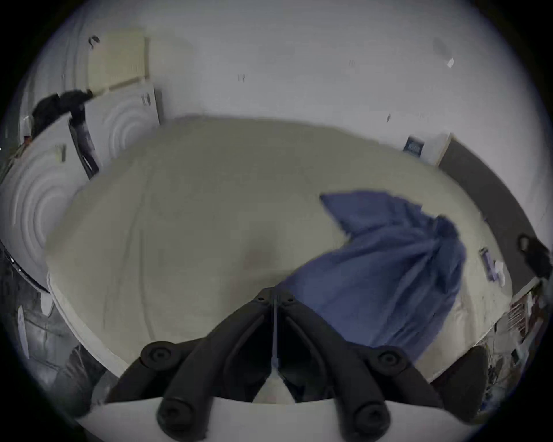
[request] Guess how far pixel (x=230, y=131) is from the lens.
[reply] around 59.7 centimeters
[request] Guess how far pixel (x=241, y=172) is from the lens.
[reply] around 37.6 centimeters
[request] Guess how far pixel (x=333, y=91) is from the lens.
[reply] around 73.5 centimeters
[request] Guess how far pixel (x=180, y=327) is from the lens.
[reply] around 15.9 centimeters
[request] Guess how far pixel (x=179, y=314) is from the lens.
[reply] around 16.8 centimeters
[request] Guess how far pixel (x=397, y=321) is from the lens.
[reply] around 18.0 centimeters
